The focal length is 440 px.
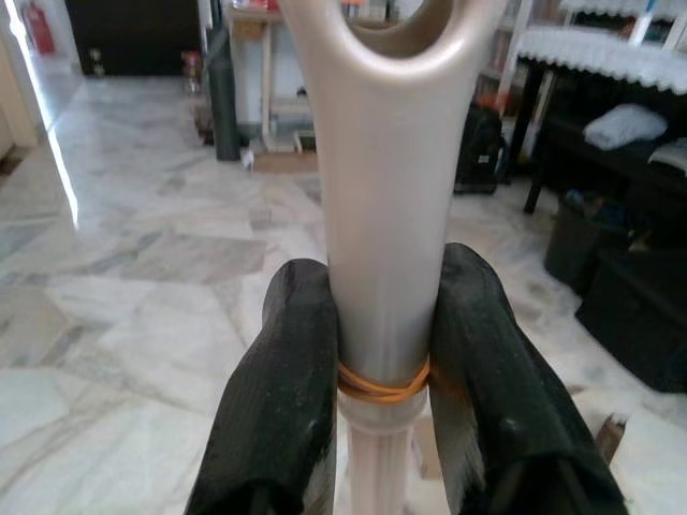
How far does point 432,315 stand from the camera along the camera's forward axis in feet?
0.280

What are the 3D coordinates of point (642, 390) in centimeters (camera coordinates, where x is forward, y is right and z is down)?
(115.0, 77.1, 35.4)

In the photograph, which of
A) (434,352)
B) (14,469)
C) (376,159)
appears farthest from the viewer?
(14,469)

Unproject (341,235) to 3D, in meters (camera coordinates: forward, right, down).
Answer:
(0.073, -0.001, -0.003)

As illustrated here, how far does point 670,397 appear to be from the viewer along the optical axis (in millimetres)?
1140

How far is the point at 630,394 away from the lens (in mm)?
1134

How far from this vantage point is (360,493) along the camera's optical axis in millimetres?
127

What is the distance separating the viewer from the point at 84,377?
3.355 ft

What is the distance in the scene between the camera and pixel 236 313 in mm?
1256

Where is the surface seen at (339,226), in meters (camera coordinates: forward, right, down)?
(0.072, -0.002, -0.005)

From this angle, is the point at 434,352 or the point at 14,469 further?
the point at 14,469

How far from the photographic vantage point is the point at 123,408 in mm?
963

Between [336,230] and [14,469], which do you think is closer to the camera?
[336,230]

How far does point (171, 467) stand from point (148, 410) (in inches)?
6.09

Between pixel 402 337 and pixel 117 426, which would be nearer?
pixel 402 337

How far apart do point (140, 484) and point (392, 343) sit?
95.7 centimetres

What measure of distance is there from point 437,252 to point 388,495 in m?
0.088

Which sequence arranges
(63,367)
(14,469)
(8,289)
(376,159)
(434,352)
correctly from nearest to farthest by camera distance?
(376,159) → (434,352) → (14,469) → (63,367) → (8,289)

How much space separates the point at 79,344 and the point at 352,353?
4.096 ft

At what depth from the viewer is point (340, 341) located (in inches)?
3.34

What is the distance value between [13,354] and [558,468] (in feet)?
4.348

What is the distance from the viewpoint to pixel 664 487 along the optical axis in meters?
0.915

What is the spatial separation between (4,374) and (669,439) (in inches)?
61.34
